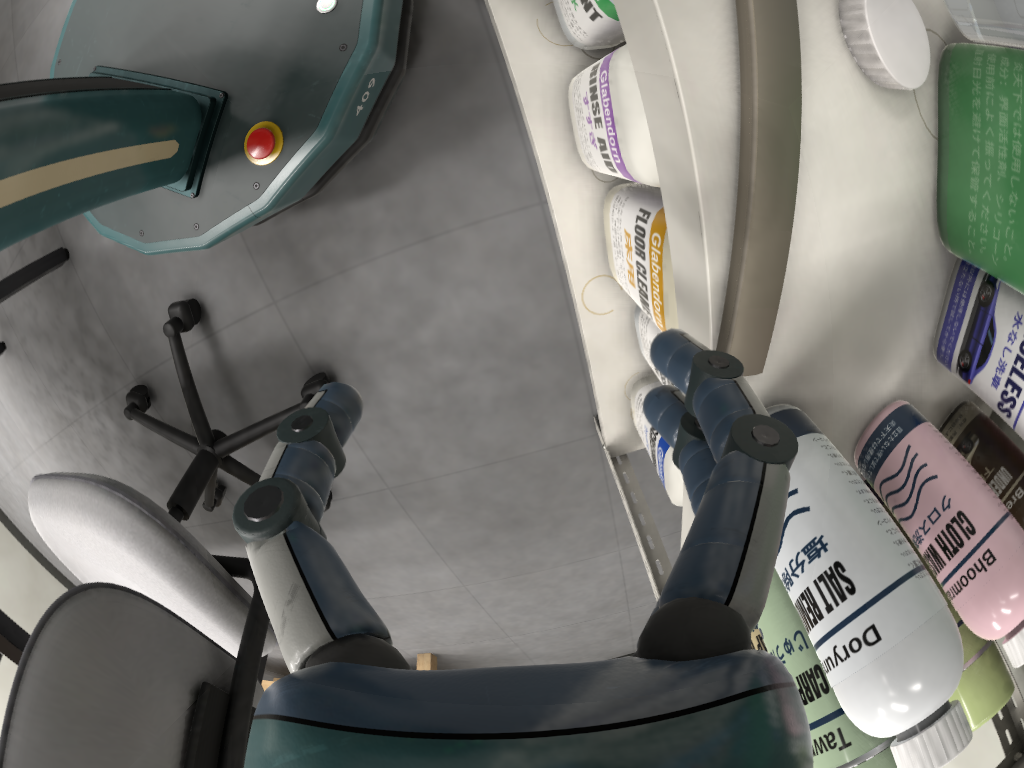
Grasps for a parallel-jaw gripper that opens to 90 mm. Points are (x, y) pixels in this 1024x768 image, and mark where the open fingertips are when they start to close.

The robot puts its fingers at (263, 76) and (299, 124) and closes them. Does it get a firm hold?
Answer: No

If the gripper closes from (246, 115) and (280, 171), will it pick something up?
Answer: Yes

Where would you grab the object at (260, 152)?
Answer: [[261, 170], [263, 116]]

